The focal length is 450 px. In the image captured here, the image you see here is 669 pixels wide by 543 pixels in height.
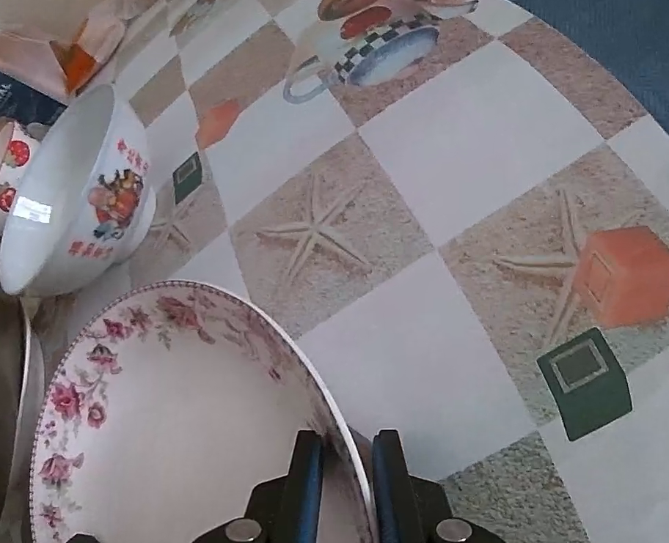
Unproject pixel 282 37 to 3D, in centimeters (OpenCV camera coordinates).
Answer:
(-2.9, -12.9, 22.2)

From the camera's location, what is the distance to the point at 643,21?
123 millimetres

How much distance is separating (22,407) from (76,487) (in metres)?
0.057

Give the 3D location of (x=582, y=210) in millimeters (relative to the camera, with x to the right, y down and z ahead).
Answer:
(72, -19, 116)

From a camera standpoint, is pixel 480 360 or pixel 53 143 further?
pixel 53 143

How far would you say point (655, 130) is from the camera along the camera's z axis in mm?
111

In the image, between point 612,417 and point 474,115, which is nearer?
point 612,417

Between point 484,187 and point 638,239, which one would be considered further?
point 484,187

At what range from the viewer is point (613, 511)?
3.36 inches

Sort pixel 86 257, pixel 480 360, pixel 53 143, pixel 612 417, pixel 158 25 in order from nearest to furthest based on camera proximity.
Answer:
pixel 612 417
pixel 480 360
pixel 86 257
pixel 53 143
pixel 158 25

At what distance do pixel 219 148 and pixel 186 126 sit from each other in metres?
0.042

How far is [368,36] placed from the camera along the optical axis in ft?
0.615

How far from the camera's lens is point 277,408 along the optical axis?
136 millimetres

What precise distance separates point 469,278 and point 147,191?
0.153m

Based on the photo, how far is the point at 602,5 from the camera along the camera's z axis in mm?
134

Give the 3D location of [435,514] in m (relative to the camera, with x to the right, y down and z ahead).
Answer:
(0.021, 0.050, 0.082)

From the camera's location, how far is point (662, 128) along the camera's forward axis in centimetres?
11.0

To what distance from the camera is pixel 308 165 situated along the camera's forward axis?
175mm

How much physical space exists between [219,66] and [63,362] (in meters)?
0.183

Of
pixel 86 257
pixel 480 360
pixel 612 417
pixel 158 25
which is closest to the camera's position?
pixel 612 417

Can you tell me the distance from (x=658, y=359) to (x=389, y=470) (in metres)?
0.075

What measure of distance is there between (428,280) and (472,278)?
0.014 m

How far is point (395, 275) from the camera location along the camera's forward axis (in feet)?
0.459
